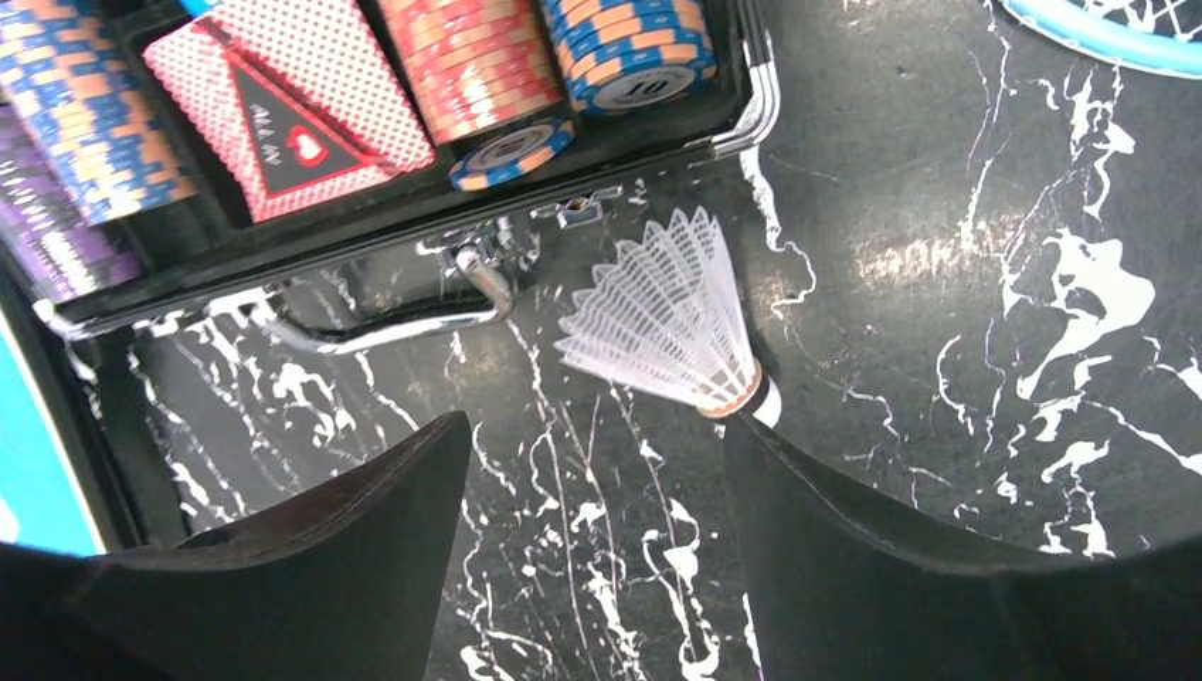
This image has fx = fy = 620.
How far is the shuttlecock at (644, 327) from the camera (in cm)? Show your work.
Physical size ≈ 7.1 cm
Endpoints: (559, 351), (741, 302)
Apparent size = sqrt((741 - 559)^2 + (351 - 302)^2) = 188 px
Distance = focal length * physical size / apparent size = 620 * 7.1 / 188 = 23.4 cm
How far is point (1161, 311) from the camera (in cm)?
18.7
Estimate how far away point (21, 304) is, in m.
0.291
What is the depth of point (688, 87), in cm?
17.1
